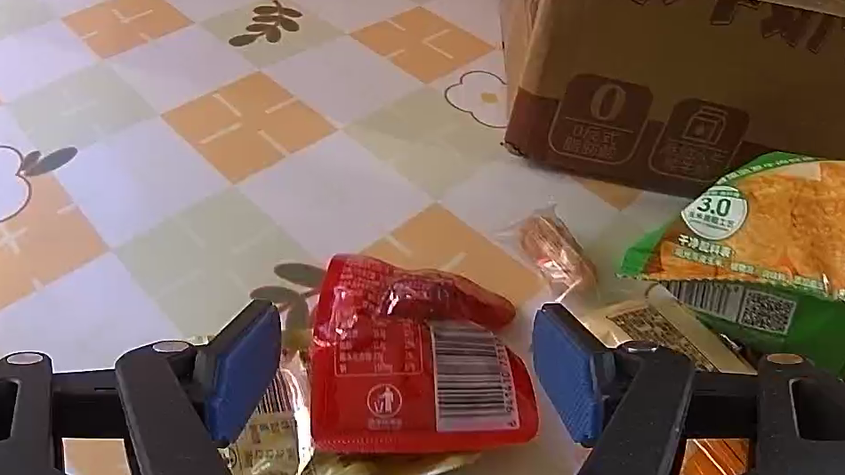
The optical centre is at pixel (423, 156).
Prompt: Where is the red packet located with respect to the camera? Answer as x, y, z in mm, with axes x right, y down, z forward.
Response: (1, 59, 187)

